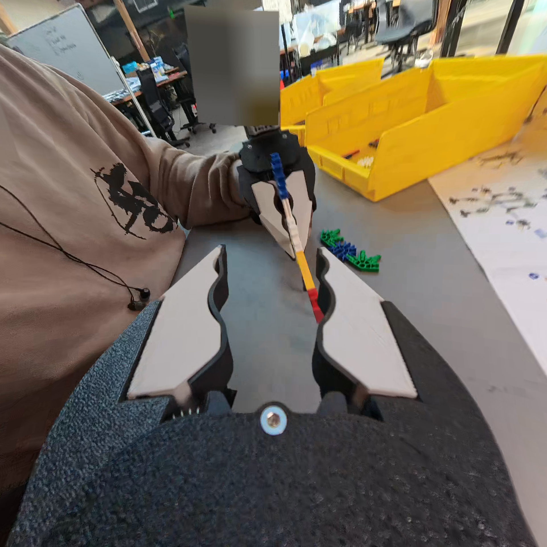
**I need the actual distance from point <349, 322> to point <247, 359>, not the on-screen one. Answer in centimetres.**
Close to 17.9 cm.

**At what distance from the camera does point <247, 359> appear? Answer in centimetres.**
The camera is 23.7 cm from point <247, 359>.

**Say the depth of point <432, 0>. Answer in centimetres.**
Maybe 237.4 cm.

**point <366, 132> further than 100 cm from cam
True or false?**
false

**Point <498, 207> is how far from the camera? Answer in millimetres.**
Its depth is about 290 mm.

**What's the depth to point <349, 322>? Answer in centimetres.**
Roughly 8.3 cm from the viewpoint.

